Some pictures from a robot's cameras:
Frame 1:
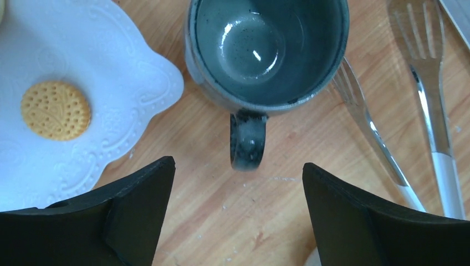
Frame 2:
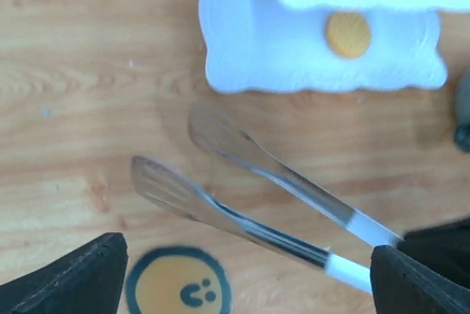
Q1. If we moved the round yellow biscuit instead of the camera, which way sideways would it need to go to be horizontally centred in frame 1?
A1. right

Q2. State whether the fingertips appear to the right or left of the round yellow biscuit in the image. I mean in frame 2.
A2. left

